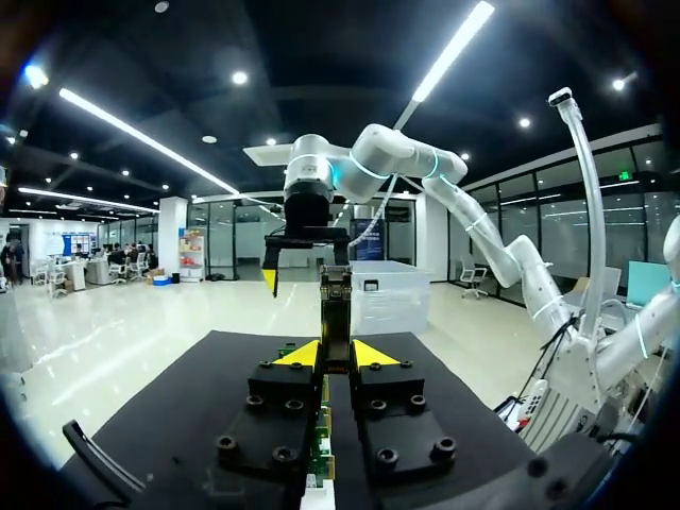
Estimate how far from the lens the optical module @ (337, 306) is. Reply in plain English. -> The depth is 0.11 m.
The spot at pixel (191, 186) is how far from the camera? Reply in plain English. -> About 4.49 m from the camera.
From the camera's point of view, which is nearer: the spot at pixel (492, 277) or the spot at pixel (475, 370)? Reply in plain English. -> The spot at pixel (475, 370).
